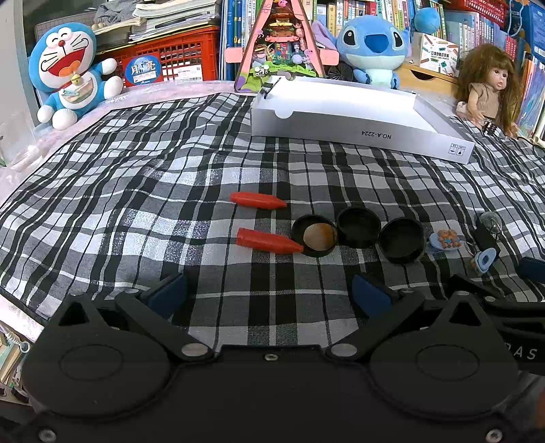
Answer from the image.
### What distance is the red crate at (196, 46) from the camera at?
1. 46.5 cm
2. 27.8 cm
1

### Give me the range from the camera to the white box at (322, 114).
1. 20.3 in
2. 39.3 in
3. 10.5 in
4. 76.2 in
3

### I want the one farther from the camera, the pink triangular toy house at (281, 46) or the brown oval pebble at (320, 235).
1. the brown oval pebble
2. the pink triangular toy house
2

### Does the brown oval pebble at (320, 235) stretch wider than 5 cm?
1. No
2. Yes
1

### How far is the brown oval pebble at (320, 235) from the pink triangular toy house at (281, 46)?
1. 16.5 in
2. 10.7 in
1

